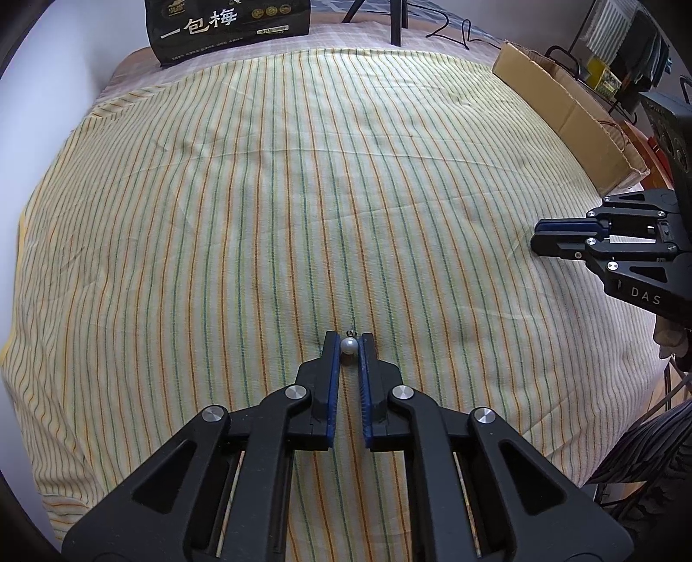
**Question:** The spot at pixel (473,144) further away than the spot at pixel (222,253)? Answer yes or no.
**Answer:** yes

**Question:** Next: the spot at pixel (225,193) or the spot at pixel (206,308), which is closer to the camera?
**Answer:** Going with the spot at pixel (206,308).

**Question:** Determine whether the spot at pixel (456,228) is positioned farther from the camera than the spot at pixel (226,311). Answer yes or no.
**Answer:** yes

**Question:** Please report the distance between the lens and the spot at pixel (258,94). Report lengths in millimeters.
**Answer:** The depth is 188 millimetres.

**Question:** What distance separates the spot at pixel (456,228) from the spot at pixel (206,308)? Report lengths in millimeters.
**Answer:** Looks like 147 millimetres.

